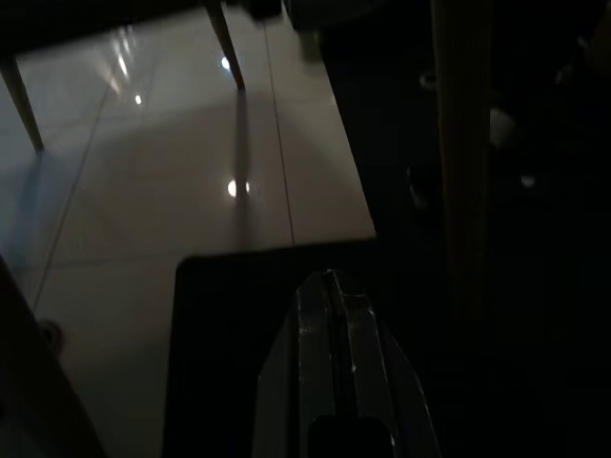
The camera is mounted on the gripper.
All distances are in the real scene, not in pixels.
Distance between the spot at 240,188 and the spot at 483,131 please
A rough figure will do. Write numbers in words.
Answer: twenty-nine inches
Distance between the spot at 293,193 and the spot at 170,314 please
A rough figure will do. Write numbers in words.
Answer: sixteen inches
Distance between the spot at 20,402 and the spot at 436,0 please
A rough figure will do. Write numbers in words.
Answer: nineteen inches
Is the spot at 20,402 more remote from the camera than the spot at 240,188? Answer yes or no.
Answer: no
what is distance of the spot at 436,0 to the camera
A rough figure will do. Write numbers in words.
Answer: fourteen inches
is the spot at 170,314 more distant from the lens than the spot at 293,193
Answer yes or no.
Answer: no
